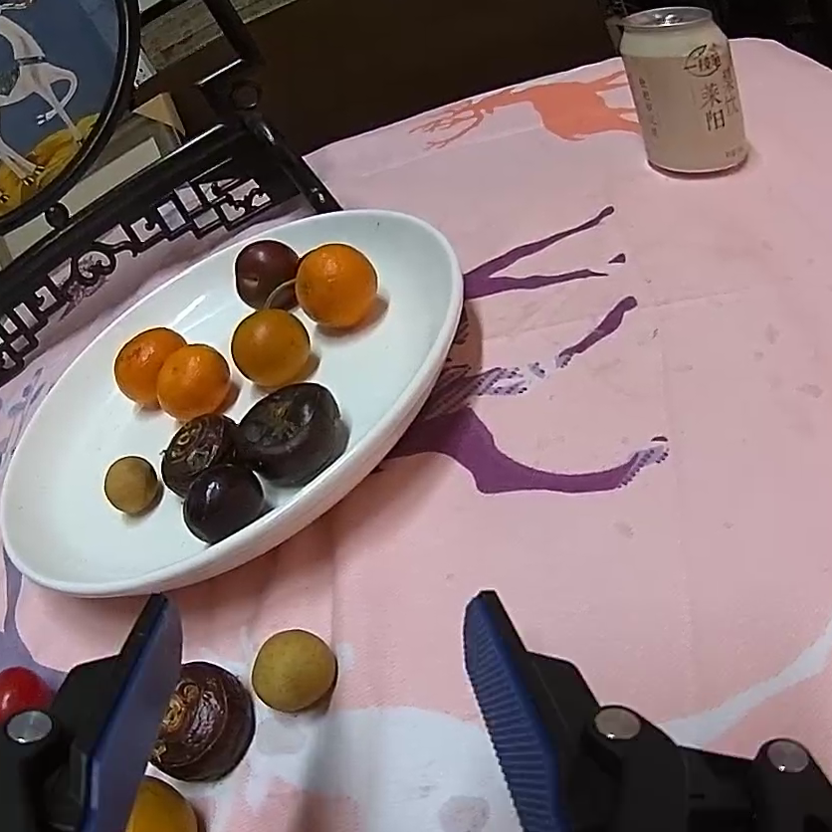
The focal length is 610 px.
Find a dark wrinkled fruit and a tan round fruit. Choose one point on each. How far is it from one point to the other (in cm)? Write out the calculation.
Dark wrinkled fruit: pixel (294, 432), depth ≈ 22.5 cm
Tan round fruit: pixel (294, 670), depth ≈ 17.0 cm
Gap across the image ≈ 7.1 cm
Depth gap = 22.5 - 17.0 = 5.5 cm
Total distance = √(gap across the image² + depth gap²) = √(7.1² + 5.5²) = 9.0 cm
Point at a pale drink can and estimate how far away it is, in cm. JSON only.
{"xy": [675, 50], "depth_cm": 22.3}
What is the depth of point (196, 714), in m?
0.172
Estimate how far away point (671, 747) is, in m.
0.068
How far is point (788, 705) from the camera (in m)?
0.111
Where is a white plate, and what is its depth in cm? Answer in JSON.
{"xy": [67, 539], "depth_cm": 27.6}
